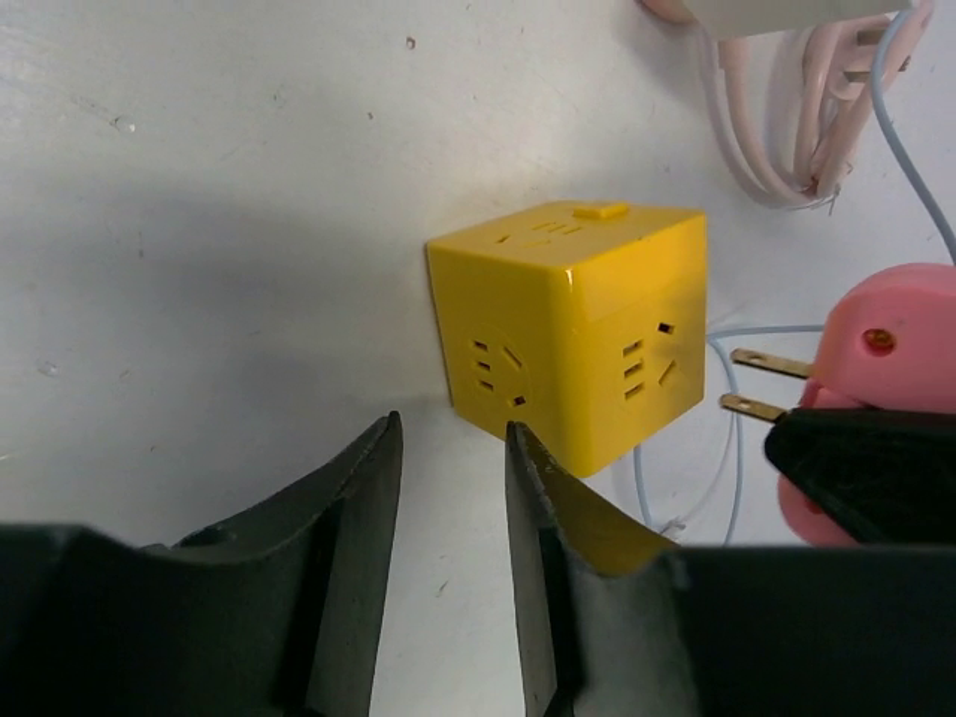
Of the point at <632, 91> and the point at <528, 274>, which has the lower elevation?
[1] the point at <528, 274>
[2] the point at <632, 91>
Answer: 2
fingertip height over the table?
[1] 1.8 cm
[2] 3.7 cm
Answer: 2
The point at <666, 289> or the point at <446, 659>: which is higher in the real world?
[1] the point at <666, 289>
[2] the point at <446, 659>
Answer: 1
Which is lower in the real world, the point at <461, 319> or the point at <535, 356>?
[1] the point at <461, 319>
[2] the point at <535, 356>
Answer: 1
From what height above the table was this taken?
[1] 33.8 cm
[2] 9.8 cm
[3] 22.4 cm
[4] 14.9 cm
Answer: 4
